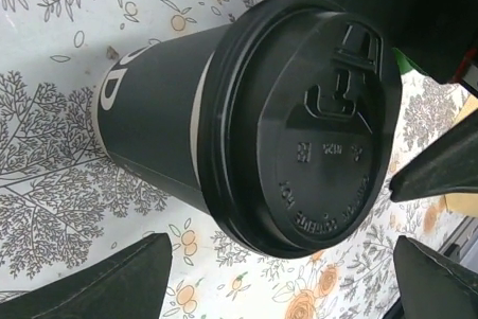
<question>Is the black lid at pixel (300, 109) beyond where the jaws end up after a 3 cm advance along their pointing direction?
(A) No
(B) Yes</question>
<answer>(A) No</answer>
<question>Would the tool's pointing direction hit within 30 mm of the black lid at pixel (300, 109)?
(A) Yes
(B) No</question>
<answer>(B) No</answer>
